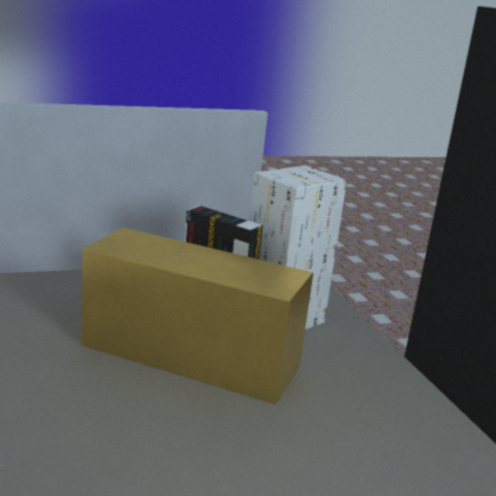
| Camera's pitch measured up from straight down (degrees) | 69° |
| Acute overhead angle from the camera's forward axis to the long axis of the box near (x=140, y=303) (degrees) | 72° |
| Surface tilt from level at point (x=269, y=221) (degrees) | 90° |
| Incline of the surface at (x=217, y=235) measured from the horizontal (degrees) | 90° |
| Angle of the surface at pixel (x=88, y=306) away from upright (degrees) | 0° |
